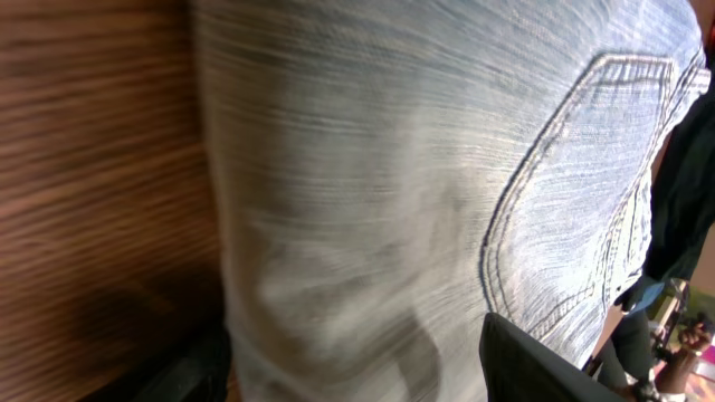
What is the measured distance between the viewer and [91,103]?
0.07m

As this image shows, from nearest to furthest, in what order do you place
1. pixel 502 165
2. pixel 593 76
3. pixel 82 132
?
pixel 82 132, pixel 502 165, pixel 593 76

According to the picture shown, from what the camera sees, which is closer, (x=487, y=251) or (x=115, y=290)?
(x=115, y=290)

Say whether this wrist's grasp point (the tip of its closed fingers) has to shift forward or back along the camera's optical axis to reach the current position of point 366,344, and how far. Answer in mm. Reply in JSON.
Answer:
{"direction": "forward", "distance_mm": 21}

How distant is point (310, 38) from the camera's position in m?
0.08

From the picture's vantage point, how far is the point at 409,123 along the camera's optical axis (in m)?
0.10

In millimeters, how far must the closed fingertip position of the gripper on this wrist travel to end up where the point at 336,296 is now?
11

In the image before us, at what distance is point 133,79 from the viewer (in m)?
0.07

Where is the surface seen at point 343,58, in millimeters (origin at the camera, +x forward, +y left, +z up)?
(81, 3, 32)

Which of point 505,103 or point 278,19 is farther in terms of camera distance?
point 505,103

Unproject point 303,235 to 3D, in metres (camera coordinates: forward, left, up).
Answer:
(0.091, 0.014, -0.008)

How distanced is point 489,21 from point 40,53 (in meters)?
0.11

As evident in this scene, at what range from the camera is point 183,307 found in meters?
0.09

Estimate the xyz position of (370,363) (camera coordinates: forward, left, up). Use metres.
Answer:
(0.120, -0.004, -0.054)

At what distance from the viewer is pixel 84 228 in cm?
7.0

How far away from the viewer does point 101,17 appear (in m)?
0.06

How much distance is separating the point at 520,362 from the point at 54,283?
0.305ft

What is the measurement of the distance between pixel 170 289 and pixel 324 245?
0.04 meters

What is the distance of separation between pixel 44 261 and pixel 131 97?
3.5cm

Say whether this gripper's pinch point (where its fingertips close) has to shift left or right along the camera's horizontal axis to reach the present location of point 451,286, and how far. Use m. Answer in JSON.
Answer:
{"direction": "right", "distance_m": 0.037}

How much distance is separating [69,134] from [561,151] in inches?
7.02

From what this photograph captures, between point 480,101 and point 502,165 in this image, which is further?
point 502,165

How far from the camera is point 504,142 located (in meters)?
0.14

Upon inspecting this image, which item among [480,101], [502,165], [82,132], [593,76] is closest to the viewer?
[82,132]

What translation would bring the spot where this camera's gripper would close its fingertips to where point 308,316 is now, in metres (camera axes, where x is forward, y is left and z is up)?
(0.002, 0.012, 0.003)

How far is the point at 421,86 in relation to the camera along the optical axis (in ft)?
0.32
